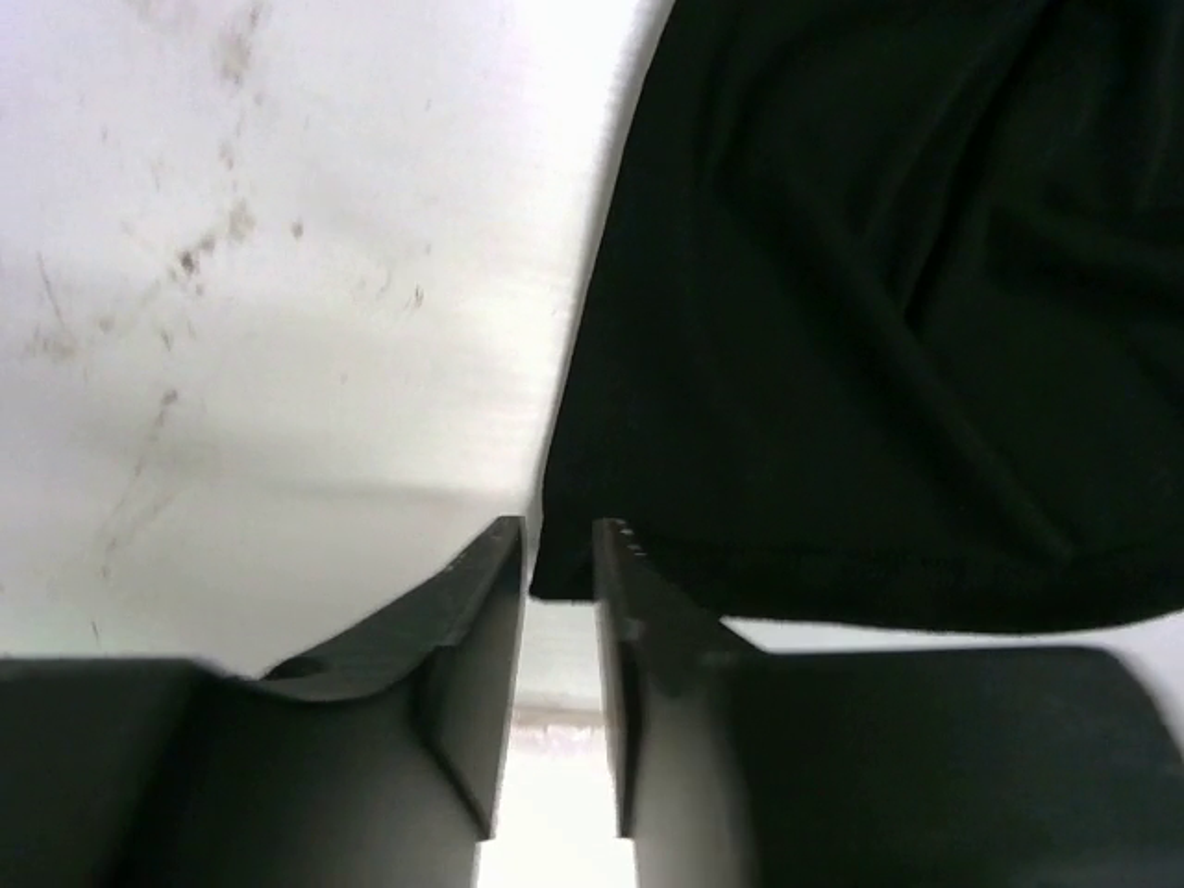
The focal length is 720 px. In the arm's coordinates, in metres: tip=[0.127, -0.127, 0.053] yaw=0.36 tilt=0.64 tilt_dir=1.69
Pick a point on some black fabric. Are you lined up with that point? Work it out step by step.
Black fabric: at (874, 389)
Going straight down, the gripper lands at: (529, 467)
Gap right in the picture ≈ 0.096 m
Gap up in the picture ≈ 0.019 m
Picture right, in the arm's axes = (cos(yaw), sin(yaw)) = (cos(0.36), sin(0.36)) = (0.936, 0.352)
Picture up, in the arm's axes = (-sin(yaw), cos(yaw)) = (-0.352, 0.936)
Move = gap right × picture right + gap up × picture up = 0.096 × (0.936, 0.352) + 0.019 × (-0.352, 0.936) = (0.083, 0.052) m
Target = tip + move = (0.127, -0.127) + (0.083, 0.052) = (0.210, -0.075) m
Length of the move = √(0.083² + 0.052²) = 0.098 m
Lined up (within 0.02 m)? 0.098 ≥ 0.02, so no
